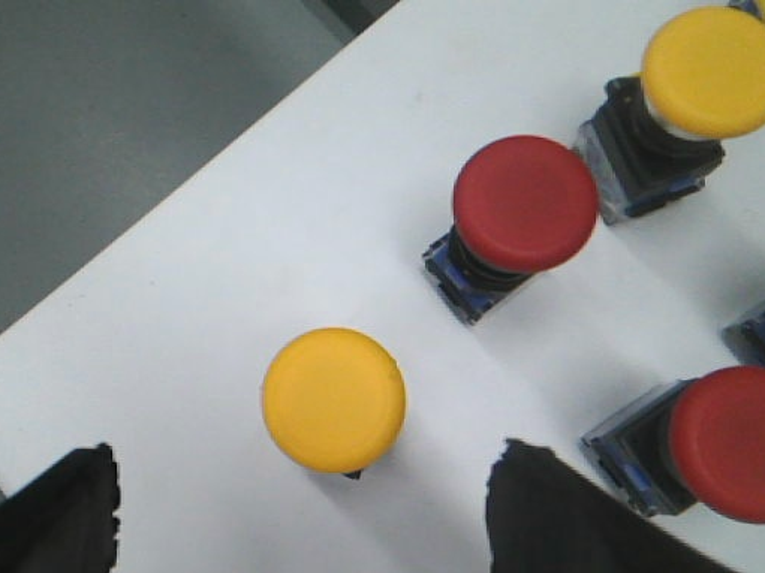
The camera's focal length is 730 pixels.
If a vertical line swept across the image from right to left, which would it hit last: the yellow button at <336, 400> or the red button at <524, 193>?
the yellow button
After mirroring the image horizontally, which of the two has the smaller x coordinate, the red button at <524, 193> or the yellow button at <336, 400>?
the red button
